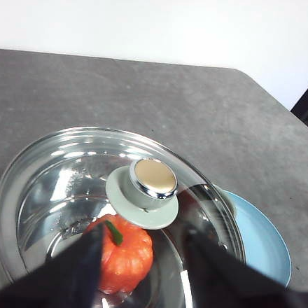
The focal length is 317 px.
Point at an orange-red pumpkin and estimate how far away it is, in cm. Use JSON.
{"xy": [124, 255], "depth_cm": 31.3}
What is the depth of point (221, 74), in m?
1.054
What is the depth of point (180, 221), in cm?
38.3
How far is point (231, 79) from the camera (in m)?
1.054
